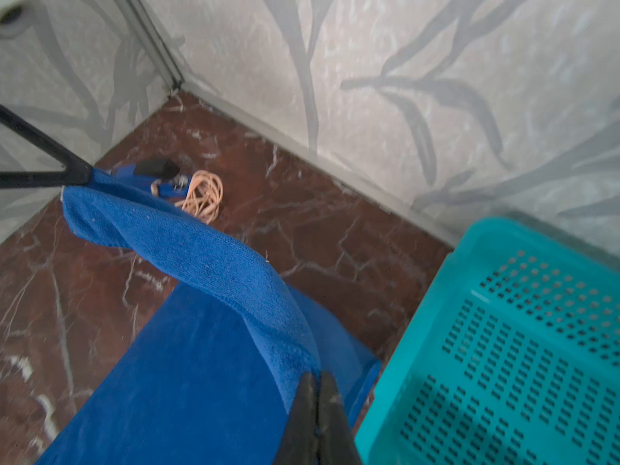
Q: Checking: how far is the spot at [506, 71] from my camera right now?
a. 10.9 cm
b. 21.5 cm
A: b
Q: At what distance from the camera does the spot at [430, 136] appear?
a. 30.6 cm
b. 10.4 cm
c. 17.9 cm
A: a
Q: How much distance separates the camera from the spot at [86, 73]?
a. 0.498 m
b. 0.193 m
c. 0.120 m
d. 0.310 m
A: a
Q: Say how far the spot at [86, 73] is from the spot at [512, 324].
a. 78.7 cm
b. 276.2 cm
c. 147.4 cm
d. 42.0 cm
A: a
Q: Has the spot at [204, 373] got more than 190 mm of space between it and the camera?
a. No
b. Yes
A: b
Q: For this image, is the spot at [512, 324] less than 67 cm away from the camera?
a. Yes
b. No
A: a
